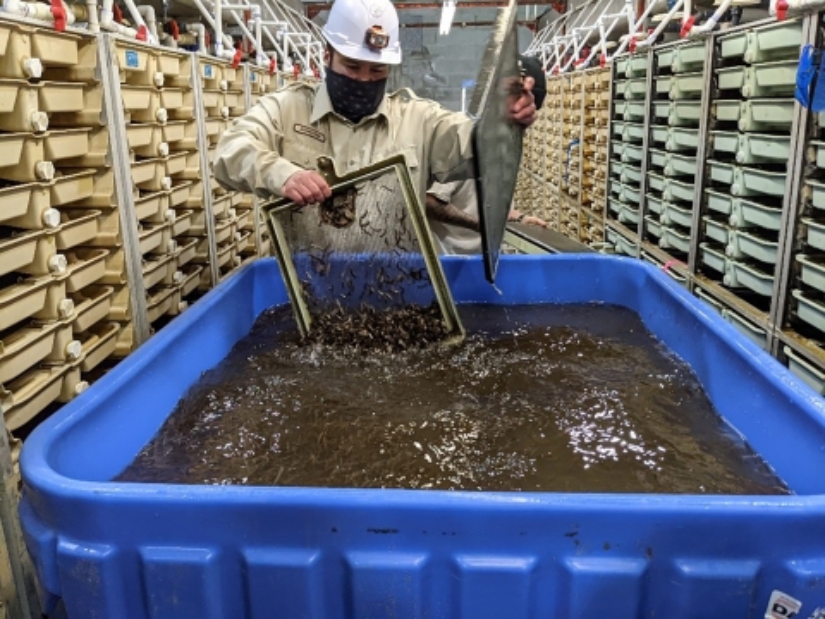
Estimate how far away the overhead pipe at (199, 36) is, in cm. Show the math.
Edges: (189, 23), (207, 54)
Real size ≈ 24.3 cm
Size in the image = √((207 - 189)² + (54 - 23)²) = 36 px
Focal length ≈ 710 px
Depth = focal length × real size / size in the image = 710 × 24.3 / 36 = 479.2 cm
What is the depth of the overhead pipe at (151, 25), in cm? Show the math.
Edges: (144, 5), (158, 44)
Real size ≈ 24.1 cm
Size in the image = √((158 - 144)² + (44 - 5)²) = 41 px
Depth = focal length × real size / size in the image = 710 × 24.1 / 41 = 417.3 cm
